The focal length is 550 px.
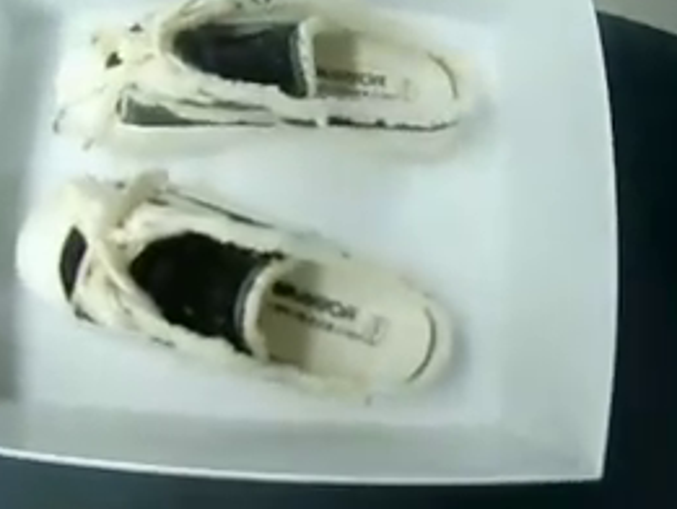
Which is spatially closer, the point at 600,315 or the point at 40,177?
the point at 600,315

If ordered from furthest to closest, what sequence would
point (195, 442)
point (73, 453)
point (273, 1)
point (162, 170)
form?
point (162, 170)
point (273, 1)
point (195, 442)
point (73, 453)

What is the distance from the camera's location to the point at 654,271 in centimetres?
36.4

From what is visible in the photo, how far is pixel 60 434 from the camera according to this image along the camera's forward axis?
23.6cm

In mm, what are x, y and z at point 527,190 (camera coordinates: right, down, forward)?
(114, -41, 319)

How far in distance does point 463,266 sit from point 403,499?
157 mm

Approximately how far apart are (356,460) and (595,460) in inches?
4.27

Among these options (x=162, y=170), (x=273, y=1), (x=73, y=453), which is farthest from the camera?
(x=162, y=170)

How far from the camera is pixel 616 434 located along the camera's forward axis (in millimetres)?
345

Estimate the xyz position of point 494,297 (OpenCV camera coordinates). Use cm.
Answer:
(10.2, 2.6, 34.8)

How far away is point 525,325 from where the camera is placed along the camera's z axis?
0.31 meters

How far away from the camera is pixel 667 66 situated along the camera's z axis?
0.39 m

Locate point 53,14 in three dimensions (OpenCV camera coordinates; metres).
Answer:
(-0.211, -0.192, 0.350)

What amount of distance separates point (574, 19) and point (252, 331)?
233 millimetres

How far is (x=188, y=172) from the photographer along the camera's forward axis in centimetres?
34.6

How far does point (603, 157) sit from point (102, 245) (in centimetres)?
24.5

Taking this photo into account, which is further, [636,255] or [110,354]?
[636,255]

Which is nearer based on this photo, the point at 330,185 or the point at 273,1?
the point at 273,1

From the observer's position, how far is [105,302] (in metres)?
0.26

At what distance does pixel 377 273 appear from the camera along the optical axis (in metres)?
0.31

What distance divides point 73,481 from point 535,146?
14.44 inches

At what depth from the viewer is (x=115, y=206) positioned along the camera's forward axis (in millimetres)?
271

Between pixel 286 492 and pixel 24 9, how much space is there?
393mm
